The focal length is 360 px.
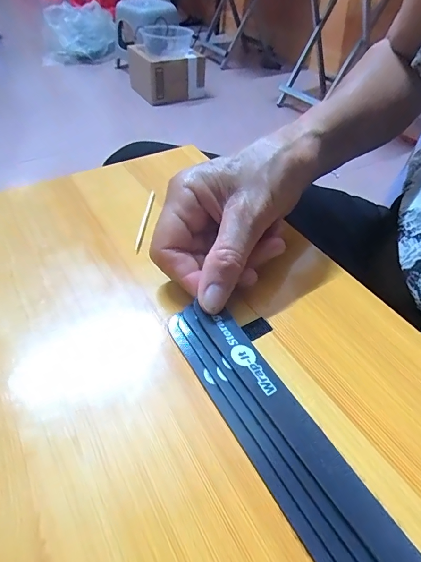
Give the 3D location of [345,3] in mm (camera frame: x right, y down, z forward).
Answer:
(700, -1439, 1887)

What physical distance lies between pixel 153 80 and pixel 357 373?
65.88 inches

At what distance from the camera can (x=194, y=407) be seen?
0.172m

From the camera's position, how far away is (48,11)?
6.458 ft

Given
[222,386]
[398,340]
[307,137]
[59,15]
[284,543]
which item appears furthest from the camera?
[59,15]

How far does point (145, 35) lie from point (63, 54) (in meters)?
0.707

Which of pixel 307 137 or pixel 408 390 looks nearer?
pixel 408 390

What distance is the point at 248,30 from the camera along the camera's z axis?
6.889 feet

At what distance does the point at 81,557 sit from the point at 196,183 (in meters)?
0.179

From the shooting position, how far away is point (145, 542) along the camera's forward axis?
5.37 inches

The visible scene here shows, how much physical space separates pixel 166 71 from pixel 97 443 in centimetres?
169.3

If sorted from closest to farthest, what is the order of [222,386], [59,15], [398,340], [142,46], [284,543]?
[284,543] → [222,386] → [398,340] → [142,46] → [59,15]

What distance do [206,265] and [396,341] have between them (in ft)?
0.376

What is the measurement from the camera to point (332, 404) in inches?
6.97

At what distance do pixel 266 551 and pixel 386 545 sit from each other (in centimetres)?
4.5

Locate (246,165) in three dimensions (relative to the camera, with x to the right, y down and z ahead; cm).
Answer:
(2.1, -6.7, 20.9)

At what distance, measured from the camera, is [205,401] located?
0.174m

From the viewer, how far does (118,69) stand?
206.6 centimetres

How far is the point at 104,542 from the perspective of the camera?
0.447 ft

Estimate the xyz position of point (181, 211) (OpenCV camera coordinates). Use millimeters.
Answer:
(-16, -39, 204)

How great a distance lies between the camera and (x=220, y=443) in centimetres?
16.2

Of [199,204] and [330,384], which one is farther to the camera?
[199,204]
